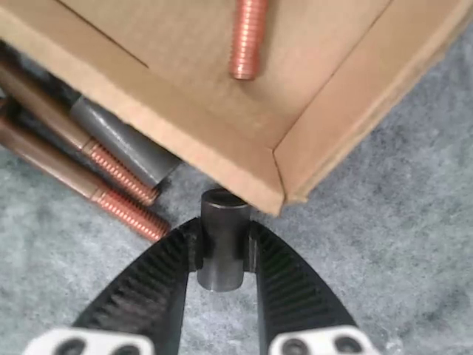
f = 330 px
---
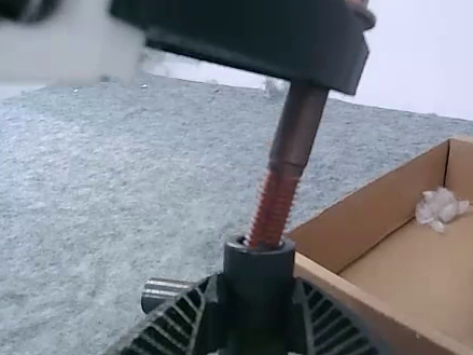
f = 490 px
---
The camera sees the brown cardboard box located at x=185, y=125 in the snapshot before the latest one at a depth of 8.4 cm.
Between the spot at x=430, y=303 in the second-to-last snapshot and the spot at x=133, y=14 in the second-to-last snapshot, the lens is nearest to the spot at x=133, y=14 in the second-to-last snapshot.
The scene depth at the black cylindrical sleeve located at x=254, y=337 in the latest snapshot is 11.8 cm.
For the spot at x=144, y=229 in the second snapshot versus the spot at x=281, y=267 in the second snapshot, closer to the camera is the spot at x=281, y=267 in the second snapshot.
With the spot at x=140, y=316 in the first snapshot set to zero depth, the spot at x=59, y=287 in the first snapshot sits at 6.0 cm.
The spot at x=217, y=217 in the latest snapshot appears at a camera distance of 30.1 cm.
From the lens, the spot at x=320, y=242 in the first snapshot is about 13.8 cm away.
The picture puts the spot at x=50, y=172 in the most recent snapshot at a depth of 38.8 cm.
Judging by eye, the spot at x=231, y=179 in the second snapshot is 34.5 cm from the camera.
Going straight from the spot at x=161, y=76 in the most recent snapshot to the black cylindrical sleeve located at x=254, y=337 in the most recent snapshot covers 51.7 cm.
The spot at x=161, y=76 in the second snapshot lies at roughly 60.1 cm from the camera.
